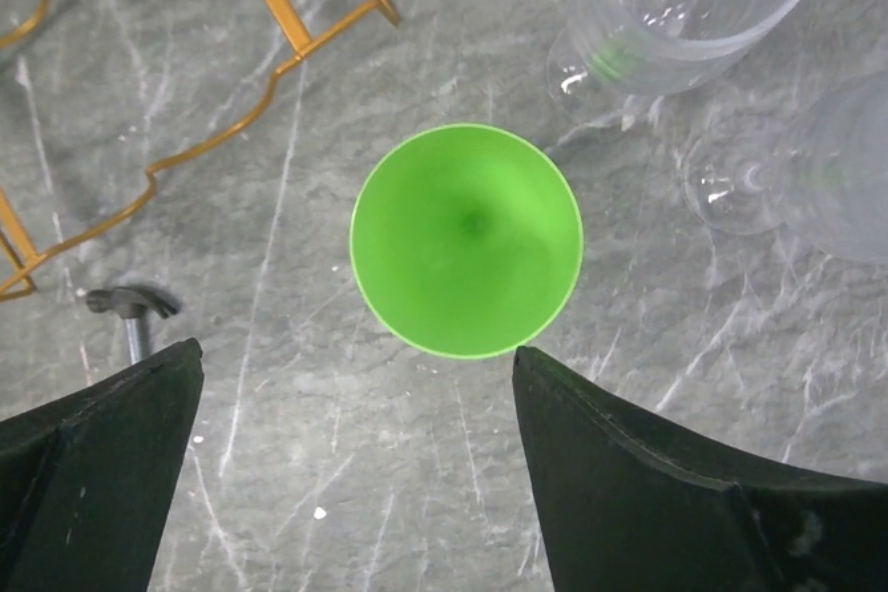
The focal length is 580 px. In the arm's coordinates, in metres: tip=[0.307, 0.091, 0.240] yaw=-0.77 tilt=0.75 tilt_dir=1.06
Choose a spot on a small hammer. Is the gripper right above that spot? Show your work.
Small hammer: pixel (132, 299)
Going straight down, the gripper lands at: (415, 295)
Error right in the image ≈ -0.226 m
Error up in the image ≈ -0.033 m
Image right, in the arm's axes = (cos(yaw), sin(yaw)) = (cos(-0.77), sin(-0.77)) = (0.718, -0.696)
Image up, in the arm's axes = (-sin(yaw), cos(yaw)) = (0.696, 0.718)
Move = error right × image right + error up × image up = -0.226 × (0.718, -0.696) + (-0.033) × (0.696, 0.718) = (-0.185, 0.134) m
Target = tip + move = (0.307, 0.091) + (-0.185, 0.134) = (0.122, 0.225) m
Length of the move = √((-0.185)² + 0.134²) = 0.228 m
Lined up (within 0.02 m)? 0.228 ≥ 0.02, so no
